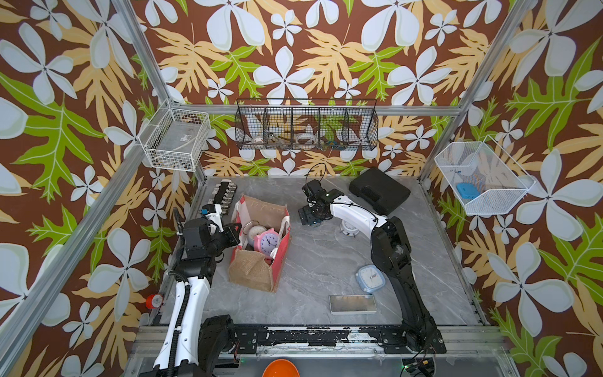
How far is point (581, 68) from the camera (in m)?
0.549
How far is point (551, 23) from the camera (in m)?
0.626
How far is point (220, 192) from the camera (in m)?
1.140
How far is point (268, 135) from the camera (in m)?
0.998
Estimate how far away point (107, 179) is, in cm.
64.5
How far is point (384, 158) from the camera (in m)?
1.166
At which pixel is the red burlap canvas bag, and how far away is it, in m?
(247, 267), 0.760 m
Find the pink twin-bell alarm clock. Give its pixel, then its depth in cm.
(263, 243), 85.0 cm
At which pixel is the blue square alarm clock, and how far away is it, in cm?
(369, 277), 85.8 cm
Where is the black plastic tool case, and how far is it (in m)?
(390, 190), 1.117 m
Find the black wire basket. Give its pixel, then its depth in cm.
(266, 124), 98.0 cm
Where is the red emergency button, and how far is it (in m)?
(151, 302), 0.820 m
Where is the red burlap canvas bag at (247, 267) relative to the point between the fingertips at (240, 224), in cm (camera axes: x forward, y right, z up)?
-3.4, 3.3, -13.8
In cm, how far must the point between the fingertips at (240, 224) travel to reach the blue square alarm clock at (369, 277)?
51.1
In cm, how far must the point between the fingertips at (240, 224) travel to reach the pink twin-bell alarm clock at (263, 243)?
11.7
